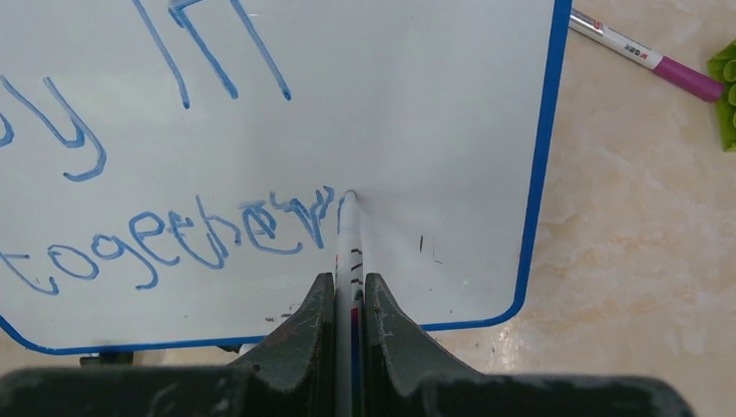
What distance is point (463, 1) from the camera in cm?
13.6

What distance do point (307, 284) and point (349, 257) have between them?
70mm

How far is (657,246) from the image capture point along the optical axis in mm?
265

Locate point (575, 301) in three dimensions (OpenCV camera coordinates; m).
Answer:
(0.126, 0.057, 0.262)

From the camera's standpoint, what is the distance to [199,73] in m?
0.149

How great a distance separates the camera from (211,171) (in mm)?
174

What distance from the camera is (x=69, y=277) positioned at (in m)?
0.216

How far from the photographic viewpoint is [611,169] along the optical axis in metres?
0.278

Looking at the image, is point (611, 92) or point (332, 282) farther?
point (611, 92)

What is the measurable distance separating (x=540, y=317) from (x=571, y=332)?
0.019 metres

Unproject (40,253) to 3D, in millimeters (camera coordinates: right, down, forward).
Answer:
(-158, 22, 206)

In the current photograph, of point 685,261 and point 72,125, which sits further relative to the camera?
point 685,261

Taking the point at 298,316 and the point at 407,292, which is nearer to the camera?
the point at 298,316

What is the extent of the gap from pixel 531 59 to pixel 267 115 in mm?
94

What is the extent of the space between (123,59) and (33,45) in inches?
1.15

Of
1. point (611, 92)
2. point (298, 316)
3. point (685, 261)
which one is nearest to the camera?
point (298, 316)

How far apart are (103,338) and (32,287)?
49 millimetres

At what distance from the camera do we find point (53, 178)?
0.178 metres

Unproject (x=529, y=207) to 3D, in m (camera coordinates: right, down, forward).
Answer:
(0.069, 0.000, 0.186)

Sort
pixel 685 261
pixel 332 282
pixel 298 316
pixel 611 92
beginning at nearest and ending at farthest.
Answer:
1. pixel 298 316
2. pixel 332 282
3. pixel 685 261
4. pixel 611 92

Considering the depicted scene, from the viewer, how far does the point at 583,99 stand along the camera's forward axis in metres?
0.289

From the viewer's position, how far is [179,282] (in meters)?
0.217

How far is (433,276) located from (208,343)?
5.45 inches
